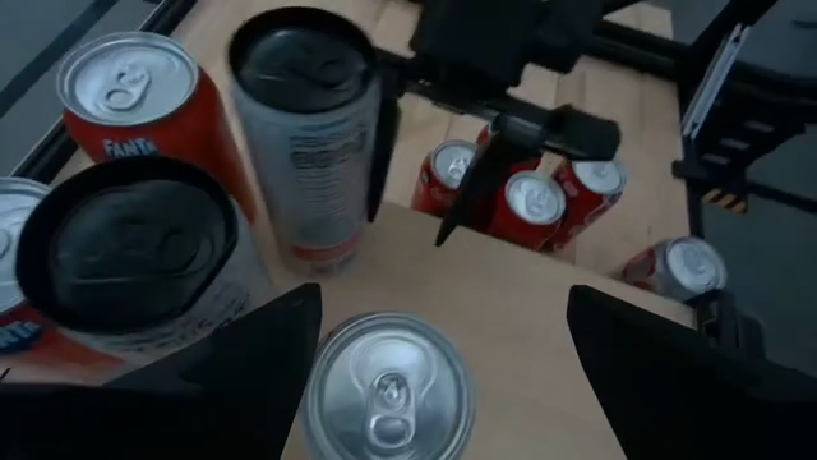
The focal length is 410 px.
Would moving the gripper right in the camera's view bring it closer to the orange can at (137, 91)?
No.

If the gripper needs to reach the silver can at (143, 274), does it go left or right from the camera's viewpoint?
Left.

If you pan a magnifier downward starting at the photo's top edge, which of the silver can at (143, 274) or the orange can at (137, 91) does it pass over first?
The orange can.

